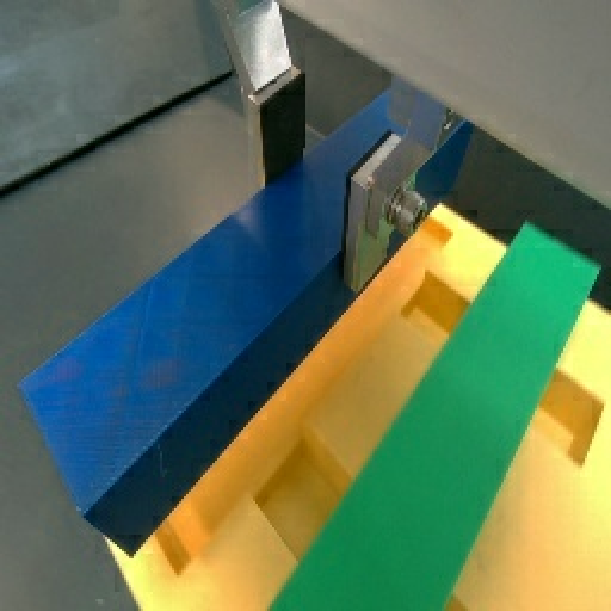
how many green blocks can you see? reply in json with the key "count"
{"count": 1}
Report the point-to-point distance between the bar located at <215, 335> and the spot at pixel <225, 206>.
approximately 231 mm
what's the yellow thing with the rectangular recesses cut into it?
it looks like a yellow tray or holder with slots in it.
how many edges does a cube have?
12 edges
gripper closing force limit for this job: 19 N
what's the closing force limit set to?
19 N
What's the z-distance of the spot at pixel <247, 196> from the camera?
approximately 335 mm
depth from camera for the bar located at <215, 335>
approximately 111 mm
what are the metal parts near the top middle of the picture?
the gripper's fingers
